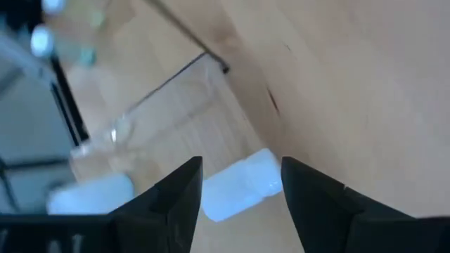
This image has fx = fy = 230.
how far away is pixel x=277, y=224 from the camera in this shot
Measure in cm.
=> 18.0 cm.
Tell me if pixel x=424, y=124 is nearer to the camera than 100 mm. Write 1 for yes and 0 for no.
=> 0
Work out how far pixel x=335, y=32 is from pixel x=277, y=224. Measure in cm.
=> 17.5 cm.
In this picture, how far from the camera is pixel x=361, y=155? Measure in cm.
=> 19.9 cm.
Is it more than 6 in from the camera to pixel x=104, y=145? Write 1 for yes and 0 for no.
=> 1
